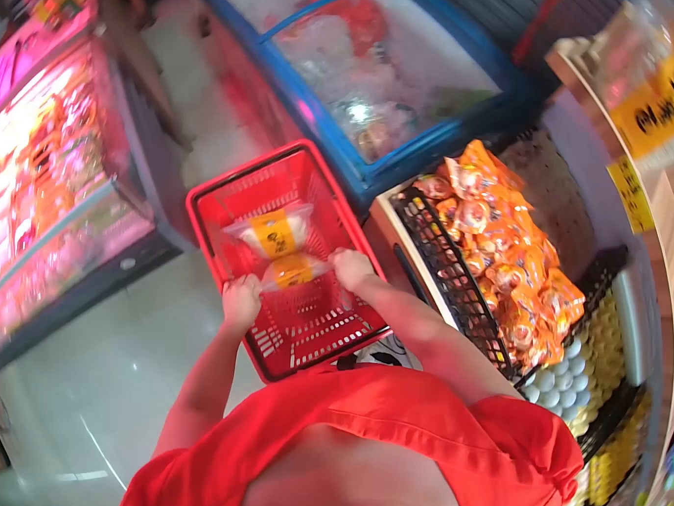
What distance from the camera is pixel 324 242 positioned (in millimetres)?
862

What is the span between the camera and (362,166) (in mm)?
650

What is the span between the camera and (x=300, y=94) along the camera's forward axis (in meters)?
0.678

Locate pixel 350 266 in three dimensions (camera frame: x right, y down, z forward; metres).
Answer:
(0.025, 0.024, 0.545)

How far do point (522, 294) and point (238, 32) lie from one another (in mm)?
990

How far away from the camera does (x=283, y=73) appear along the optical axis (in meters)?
0.682

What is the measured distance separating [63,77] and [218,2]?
0.662m

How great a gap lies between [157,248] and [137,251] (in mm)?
55

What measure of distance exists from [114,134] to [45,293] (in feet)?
1.765

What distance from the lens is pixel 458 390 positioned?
0.262 m

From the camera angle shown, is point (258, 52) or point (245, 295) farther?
point (258, 52)

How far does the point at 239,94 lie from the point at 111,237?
3.590 feet

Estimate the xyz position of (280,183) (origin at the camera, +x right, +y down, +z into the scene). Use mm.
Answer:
(-175, -218, 913)

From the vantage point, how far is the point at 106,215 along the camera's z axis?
63.5 cm

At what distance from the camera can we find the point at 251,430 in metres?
0.223

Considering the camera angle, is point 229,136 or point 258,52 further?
point 229,136

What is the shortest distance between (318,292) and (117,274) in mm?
577

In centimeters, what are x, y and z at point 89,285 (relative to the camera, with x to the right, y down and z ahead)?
(-70.8, 10.2, 65.1)

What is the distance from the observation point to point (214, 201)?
71.4 centimetres

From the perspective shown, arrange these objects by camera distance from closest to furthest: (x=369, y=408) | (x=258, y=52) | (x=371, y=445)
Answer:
(x=371, y=445) → (x=369, y=408) → (x=258, y=52)

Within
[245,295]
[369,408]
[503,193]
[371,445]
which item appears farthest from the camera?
[245,295]

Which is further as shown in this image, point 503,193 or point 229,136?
point 229,136

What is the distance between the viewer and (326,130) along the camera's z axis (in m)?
0.665
